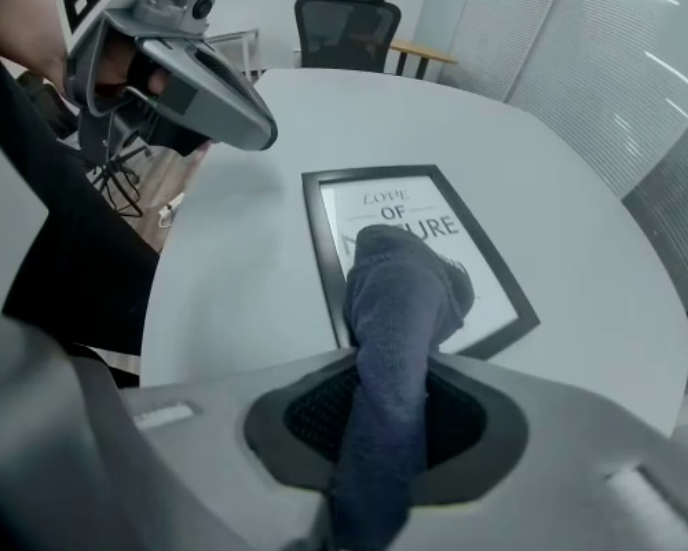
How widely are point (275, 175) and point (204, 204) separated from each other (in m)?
0.078

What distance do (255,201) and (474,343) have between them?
221 millimetres

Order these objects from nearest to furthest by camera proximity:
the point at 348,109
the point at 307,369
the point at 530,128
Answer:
the point at 307,369 → the point at 348,109 → the point at 530,128

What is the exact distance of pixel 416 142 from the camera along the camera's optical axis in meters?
0.249

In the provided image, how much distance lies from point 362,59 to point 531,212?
1.227m

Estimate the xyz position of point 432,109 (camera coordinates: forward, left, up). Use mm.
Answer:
(322, -172, 341)

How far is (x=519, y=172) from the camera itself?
24.1cm

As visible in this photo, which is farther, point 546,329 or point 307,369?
point 546,329

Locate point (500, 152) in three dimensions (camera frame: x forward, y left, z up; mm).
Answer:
(265, -272, 216)

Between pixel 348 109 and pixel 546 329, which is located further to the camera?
pixel 348 109

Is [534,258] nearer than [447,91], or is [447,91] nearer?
[534,258]

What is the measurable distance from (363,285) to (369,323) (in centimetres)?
2.0

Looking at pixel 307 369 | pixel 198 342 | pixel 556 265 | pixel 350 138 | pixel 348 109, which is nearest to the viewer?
pixel 307 369

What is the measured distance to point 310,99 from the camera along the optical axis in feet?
1.005

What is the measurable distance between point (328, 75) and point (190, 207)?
0.491 meters

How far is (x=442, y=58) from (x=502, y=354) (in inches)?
79.94

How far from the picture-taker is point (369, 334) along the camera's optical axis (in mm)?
92

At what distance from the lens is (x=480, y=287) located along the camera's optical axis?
149 mm

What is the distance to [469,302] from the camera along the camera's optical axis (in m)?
0.116

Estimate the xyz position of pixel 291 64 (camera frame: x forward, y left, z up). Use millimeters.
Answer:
(2243, 970, 3104)

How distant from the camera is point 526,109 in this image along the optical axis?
79.5 cm

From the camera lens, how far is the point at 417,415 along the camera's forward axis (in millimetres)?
71

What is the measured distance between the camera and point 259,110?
4.69 inches
